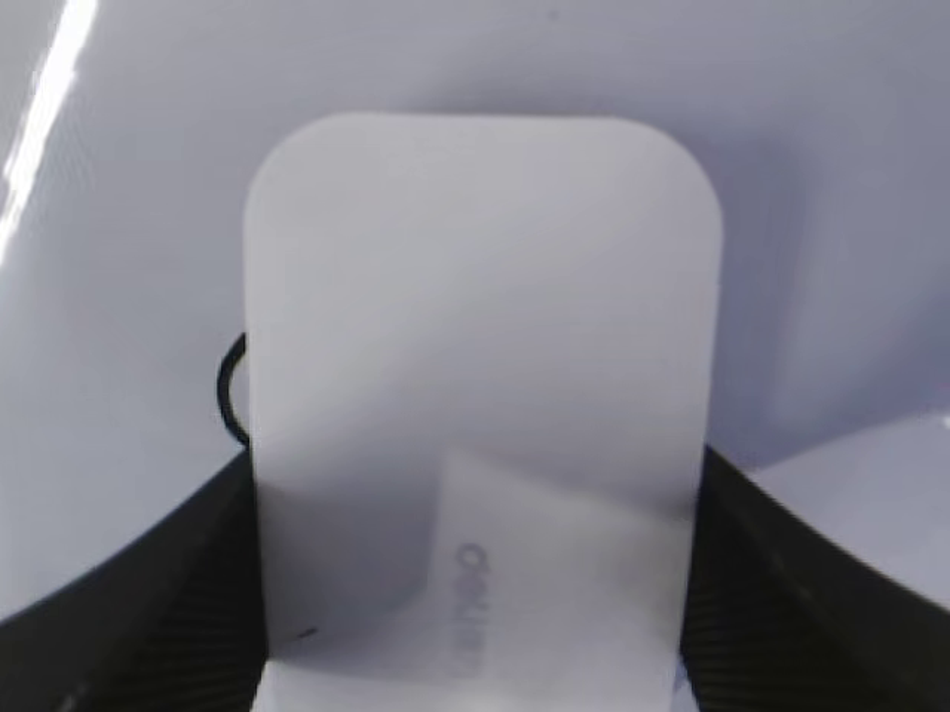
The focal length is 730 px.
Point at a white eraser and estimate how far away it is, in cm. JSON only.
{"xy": [475, 341], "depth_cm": 9.4}
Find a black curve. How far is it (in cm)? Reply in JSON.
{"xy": [223, 389], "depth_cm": 14.0}
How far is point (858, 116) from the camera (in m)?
0.115
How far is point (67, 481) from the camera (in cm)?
15.2
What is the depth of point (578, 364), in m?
0.095
